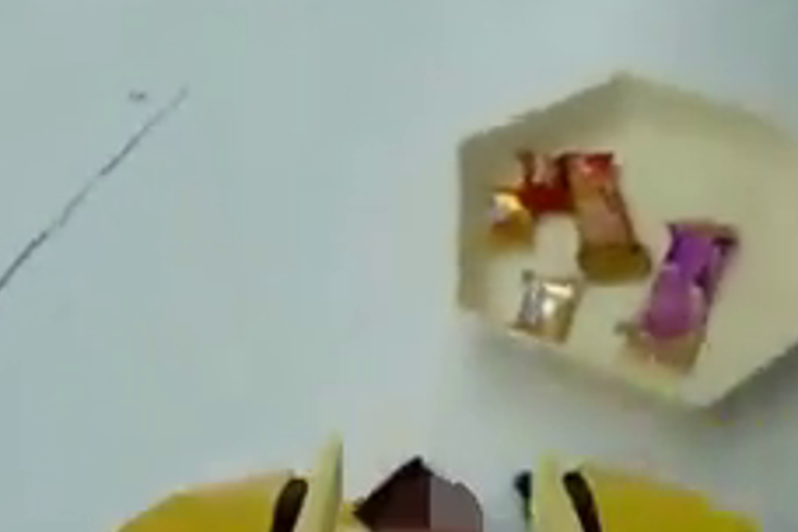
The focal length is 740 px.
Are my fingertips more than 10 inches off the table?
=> no
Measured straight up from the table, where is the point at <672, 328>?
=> 0.7 inches
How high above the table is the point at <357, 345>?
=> 0.0 inches
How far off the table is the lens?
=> 11.2 inches
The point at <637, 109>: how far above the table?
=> 0.8 inches
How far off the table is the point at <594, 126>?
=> 0.7 inches
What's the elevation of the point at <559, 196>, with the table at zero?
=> 0.6 inches
